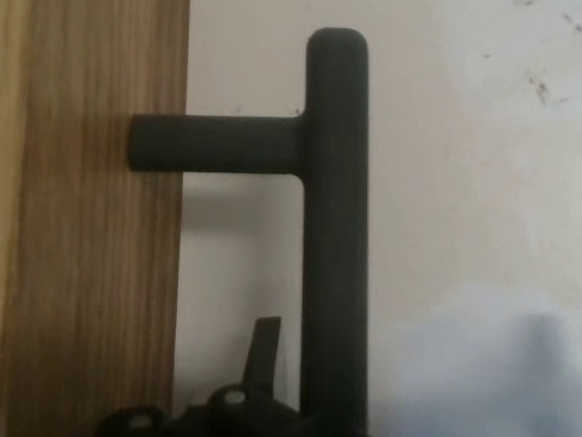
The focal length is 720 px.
Between the spot at pixel (222, 149) and the spot at pixel (384, 195), the greater distance from the camera belongs to the spot at pixel (384, 195).
The spot at pixel (214, 176) has a depth from the camera of 0.237 m.
The direct distance between the spot at pixel (264, 18) and the spot at pixel (214, 176) works out to 0.056 m.
The camera is separated from the spot at pixel (517, 292) by 0.223 m.
Looking through the camera, the spot at pixel (231, 44) is about 0.242 m away.
By my estimate, the spot at pixel (264, 18) is 0.243 m from the camera.
From where the picture was taken, the spot at pixel (498, 403) is about 0.220 m away.
